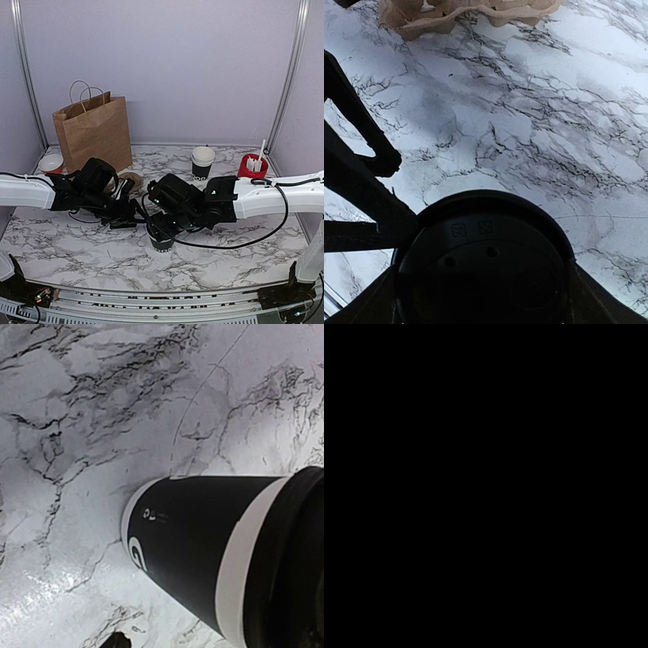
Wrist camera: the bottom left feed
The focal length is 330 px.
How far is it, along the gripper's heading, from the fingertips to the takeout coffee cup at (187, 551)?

Counting only the direction the gripper points, the takeout coffee cup at (187, 551) is ahead of the jaw tips by 4.4 centimeters.

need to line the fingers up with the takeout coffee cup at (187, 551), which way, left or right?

From the hand's current position, the takeout coffee cup at (187, 551) is to the left.

